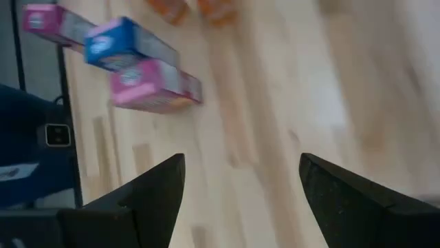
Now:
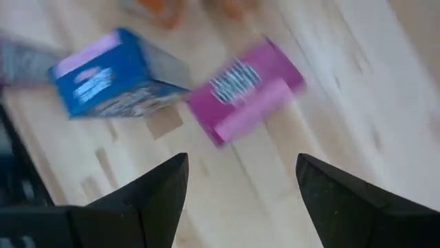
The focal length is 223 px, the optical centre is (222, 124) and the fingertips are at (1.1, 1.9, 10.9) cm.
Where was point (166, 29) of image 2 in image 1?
[173, 25]
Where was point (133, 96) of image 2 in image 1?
[125, 59]
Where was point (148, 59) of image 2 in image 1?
[137, 38]
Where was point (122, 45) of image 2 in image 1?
[121, 26]
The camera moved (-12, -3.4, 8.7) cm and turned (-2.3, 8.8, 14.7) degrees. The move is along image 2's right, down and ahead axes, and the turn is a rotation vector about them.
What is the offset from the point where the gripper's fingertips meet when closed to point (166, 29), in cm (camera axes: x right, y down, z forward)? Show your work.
In image 1: (173, 25)
Lens distortion: small
Corrected for the turn = (173, 25) rotated by (2.3, -8.8, -14.7) degrees = (107, 30)
Disparity in x = 107 − 166 = -59 px
Pixels from centre = 107 − 222 = -115 px
Depth = (focal length × move right − pixels from centre × move ahead) / disparity = (223 × (-12) − (-115) × 8.7) / (-59) = (-2676 − (-1000.5)) / (-59) = -1675.5 / (-59) = 28.4 cm
Right of the camera ≈ -7.2 cm
Down from the camera ≈ -12.3 cm
From the fingertips = (right, down, depth) − fingertips = (-7.2, -12.3, 28.4) − (1.1, 1.9, 10.9) = (-8.3, -14.2, 17.5) cm
Would closing now pinch that exact spot? no
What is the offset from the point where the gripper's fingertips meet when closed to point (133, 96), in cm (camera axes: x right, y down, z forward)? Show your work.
In image 1: (125, 59)
Lens distortion: small
Corrected for the turn = (125, 59) rotated by (2.3, -8.8, -14.7) degrees = (63, 77)
Disparity in x = 63 − 133 = -70 px
Pixels from centre = 63 − 222 = -159 px
Depth = (focal length × move right − pixels from centre × move ahead) / disparity = (223 × (-12) − (-159) × 8.7) / (-70) = (-2676 − (-1383.3)) / (-70) = -1292.7 / (-70) = 18.5 cm
Right of the camera = (x − centre x) × depth / focal length = (133 − 222) × 18.5 / 223 = -7.4 cm
Down from the camera = (y − centre y) × depth / focal length = (96 − 124) × 18.5 / 223 = -2.3 cm
From the fingertips = (right, down, depth) − fingertips = (-7.4, -2.3, 18.5) − (1.1, 1.9, 10.9) = (-8.5, -4.2, 7.6) cm
Would closing now pinch that exact spot? no
